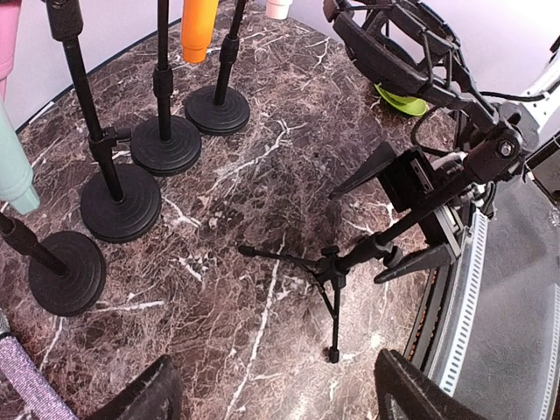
Which way should the camera turn, right or left, for the glittery microphone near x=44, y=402 to still be visible after whatever is at the centre of the current view has left the frame?
left

To keep clear of the glittery microphone, which way should the gripper head, left or right, from the camera's view?
right

